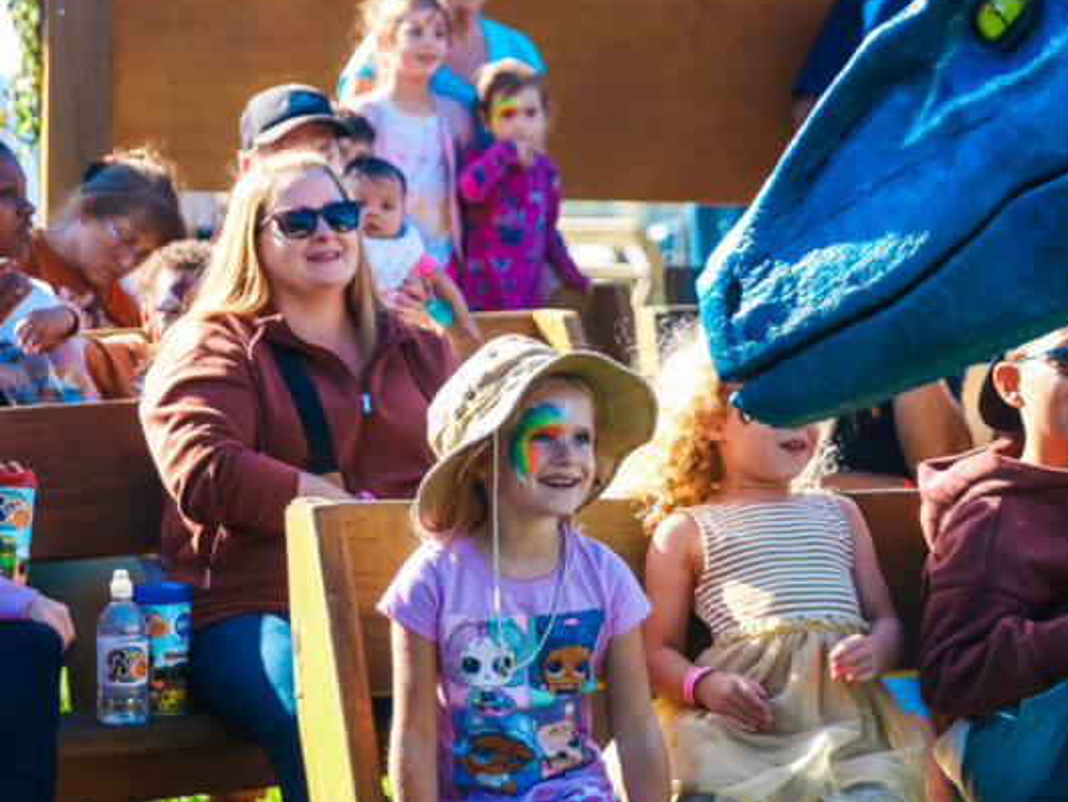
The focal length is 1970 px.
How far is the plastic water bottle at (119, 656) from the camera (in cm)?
376.6
